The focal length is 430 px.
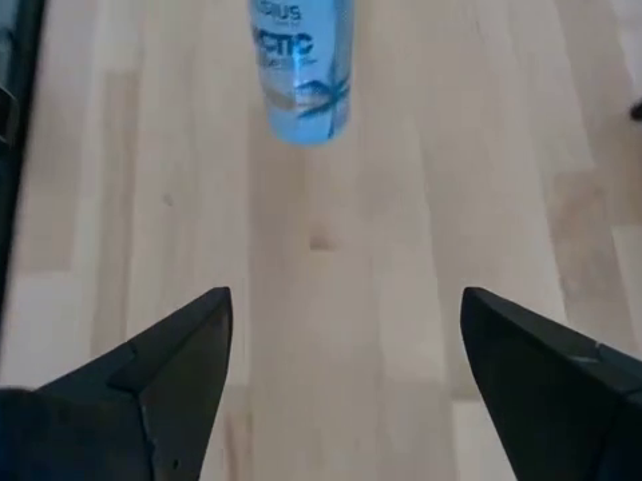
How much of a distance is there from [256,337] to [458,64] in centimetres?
28.8

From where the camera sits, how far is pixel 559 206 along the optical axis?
0.35 m

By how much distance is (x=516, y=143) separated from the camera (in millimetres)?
363

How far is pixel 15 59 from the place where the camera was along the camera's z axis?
375 mm

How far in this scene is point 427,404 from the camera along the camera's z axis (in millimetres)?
307

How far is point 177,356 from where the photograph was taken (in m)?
0.07

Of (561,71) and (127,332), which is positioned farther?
(561,71)

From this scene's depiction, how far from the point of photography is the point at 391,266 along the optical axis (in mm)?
333

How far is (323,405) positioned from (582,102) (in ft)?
1.08

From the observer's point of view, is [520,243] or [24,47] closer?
[520,243]

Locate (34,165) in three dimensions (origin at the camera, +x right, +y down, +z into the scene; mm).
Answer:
(-239, -63, 352)

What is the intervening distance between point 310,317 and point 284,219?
0.08 meters

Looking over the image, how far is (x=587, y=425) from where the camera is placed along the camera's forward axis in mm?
64

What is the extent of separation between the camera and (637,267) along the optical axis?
1.103 ft

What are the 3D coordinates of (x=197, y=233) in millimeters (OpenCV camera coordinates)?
(-97, -6, 337)

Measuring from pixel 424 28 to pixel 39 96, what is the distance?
1.136 ft
